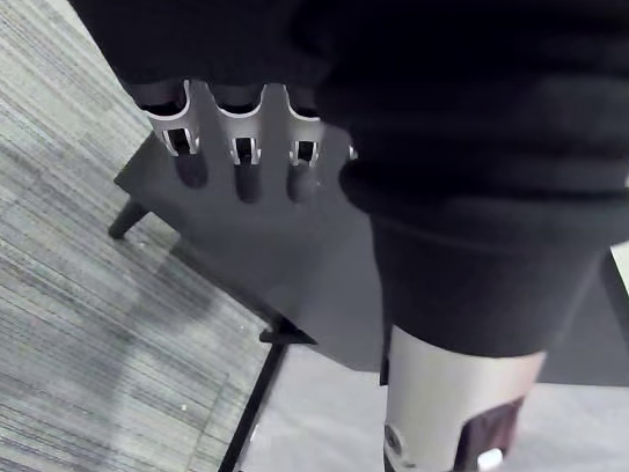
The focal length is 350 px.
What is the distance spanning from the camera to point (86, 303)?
563 millimetres

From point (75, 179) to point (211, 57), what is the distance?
2.143ft

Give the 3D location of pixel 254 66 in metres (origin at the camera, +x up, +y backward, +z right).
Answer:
(0.029, -0.061, -0.010)

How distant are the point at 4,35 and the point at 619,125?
0.81 m

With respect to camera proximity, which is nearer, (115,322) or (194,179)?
(194,179)

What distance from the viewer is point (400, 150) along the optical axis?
0.05 m

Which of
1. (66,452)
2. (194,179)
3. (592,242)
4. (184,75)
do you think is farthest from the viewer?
(66,452)

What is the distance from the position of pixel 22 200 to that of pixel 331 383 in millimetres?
613

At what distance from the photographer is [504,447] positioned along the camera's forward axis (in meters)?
0.07

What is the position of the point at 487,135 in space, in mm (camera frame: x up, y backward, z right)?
(13, -44, 22)

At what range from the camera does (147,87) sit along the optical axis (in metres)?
0.10

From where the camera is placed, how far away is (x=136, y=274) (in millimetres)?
622

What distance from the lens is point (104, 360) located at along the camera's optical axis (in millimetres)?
565

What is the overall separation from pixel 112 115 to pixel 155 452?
0.60 m

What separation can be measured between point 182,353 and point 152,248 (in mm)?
204

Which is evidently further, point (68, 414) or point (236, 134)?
point (68, 414)

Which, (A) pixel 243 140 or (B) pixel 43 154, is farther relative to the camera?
(B) pixel 43 154

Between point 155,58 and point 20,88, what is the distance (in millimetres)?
693

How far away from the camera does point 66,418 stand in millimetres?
516

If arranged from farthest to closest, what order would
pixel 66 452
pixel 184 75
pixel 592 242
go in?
pixel 66 452 > pixel 184 75 > pixel 592 242

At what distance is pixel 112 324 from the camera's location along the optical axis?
22.95 inches

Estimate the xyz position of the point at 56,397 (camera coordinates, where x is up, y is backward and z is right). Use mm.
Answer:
(-239, -513, -382)

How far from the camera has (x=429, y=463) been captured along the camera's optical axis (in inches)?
2.96
